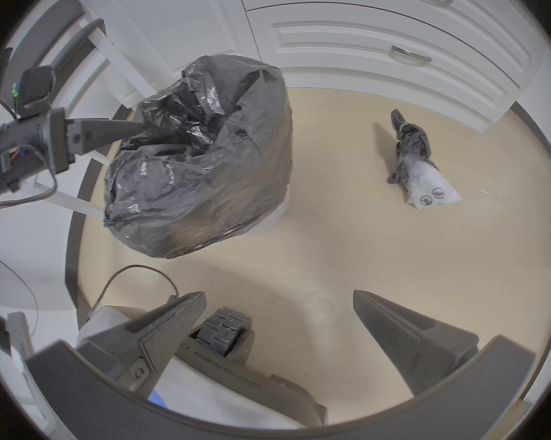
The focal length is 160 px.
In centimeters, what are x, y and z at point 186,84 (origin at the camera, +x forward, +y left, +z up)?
(15.2, 12.0, 18.0)

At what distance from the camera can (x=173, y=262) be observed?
370mm

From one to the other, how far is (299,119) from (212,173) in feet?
1.31

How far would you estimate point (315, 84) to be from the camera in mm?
391

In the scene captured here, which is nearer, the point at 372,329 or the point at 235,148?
the point at 372,329

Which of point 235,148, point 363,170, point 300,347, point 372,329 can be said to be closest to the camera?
point 372,329

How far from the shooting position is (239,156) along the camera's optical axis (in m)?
0.10

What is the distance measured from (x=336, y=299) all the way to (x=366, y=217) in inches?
6.90

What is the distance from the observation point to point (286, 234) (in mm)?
333

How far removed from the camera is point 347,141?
1.143 ft

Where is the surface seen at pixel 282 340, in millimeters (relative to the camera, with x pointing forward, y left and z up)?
(282, -14, -250)

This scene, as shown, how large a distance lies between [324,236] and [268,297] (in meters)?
0.17

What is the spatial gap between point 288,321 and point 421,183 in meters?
0.38

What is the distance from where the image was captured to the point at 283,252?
324mm

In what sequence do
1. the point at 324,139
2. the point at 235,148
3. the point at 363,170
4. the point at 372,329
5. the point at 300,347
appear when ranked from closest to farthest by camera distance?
1. the point at 372,329
2. the point at 235,148
3. the point at 300,347
4. the point at 363,170
5. the point at 324,139

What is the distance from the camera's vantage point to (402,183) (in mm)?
299

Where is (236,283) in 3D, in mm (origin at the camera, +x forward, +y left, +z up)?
(325, 84, -138)

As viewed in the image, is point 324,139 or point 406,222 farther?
point 324,139

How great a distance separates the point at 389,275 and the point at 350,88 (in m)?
0.52

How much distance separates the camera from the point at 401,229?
0.28m

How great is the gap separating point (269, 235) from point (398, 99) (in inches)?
22.24

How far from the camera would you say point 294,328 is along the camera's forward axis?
0.928ft
